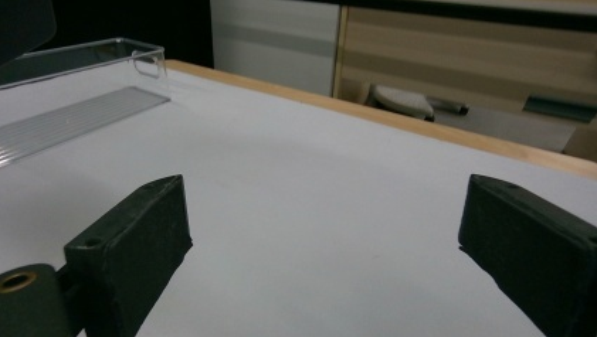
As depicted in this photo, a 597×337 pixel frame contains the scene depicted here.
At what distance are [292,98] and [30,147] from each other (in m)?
0.36

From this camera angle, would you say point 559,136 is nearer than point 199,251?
No

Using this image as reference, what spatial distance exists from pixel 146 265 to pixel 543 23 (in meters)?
1.10

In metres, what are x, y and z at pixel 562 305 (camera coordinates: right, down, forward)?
(0.057, 0.030, 0.066)

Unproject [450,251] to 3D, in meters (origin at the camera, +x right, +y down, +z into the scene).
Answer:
(0.118, 0.064, 0.238)

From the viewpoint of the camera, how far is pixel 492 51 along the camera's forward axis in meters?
1.18

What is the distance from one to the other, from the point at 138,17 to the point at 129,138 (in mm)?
1138

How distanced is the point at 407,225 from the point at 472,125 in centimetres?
193.6

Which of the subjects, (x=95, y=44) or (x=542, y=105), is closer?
(x=95, y=44)

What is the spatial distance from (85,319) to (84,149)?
1.102 feet

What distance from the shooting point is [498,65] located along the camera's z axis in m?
1.19

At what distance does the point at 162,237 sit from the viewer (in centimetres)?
7.7

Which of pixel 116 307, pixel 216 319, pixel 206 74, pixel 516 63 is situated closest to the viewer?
pixel 116 307

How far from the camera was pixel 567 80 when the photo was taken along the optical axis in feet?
3.63

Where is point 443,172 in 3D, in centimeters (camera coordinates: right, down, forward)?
(15.4, 0.4, 32.8)

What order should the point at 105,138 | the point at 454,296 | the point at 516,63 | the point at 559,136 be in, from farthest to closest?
the point at 559,136, the point at 516,63, the point at 105,138, the point at 454,296

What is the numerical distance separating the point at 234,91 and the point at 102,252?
462 mm

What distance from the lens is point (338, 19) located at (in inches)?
54.29

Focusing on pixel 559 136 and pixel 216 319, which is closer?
pixel 216 319

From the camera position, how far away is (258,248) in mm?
232

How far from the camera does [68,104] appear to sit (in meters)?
0.33

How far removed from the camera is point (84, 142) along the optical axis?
34.5cm

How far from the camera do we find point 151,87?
1.360 feet
